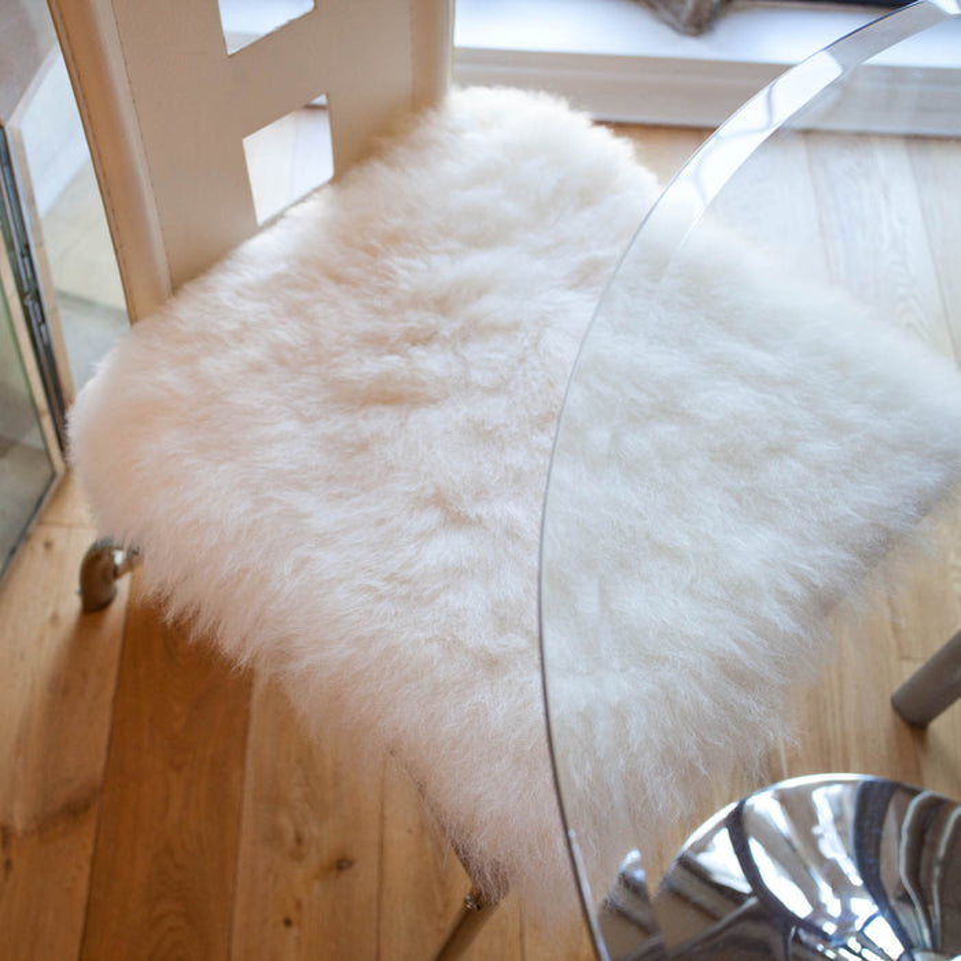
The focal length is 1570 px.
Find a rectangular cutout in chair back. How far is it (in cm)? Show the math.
Pixel: (288, 158)
Edge pixels: (257, 221), (326, 98)
Apparent span = √((326 − 257)² + (221 − 98)²) = 141 px
Physical span ≈ 10.0 cm
Depth = focal length × physical span ÷ apparent span = 1570 × 10.0 ÷ 141 = 111.3 cm
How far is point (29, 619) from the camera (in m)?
0.927
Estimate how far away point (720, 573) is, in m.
0.714
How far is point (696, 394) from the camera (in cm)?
74.4
